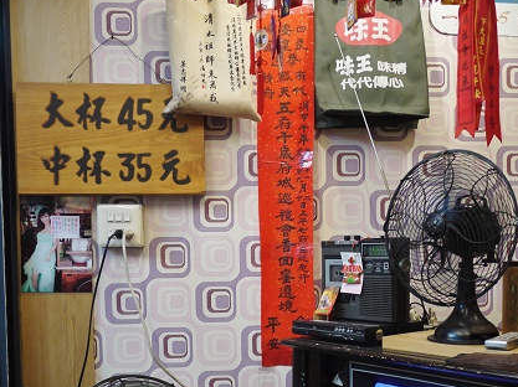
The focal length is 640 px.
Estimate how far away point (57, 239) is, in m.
1.838
